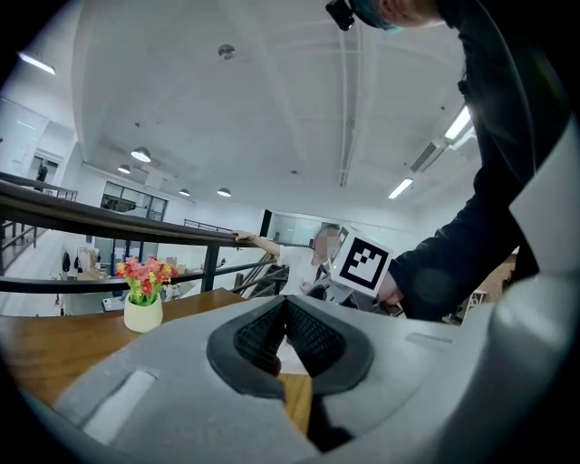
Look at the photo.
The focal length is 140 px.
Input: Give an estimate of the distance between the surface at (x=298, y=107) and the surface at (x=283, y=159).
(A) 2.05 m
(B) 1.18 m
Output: (A)
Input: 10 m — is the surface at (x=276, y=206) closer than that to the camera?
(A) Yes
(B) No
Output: (A)
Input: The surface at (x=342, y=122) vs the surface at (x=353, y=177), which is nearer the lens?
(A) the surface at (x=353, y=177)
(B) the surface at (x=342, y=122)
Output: (B)
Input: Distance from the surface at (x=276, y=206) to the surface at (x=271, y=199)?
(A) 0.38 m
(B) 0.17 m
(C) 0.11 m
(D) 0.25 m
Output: (A)
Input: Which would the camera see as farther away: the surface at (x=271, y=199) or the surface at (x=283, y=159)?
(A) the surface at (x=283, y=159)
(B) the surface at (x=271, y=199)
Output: (B)
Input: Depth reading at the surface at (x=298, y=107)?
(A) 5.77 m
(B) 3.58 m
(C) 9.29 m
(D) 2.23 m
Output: (D)
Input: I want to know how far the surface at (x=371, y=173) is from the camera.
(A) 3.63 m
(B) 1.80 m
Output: (A)
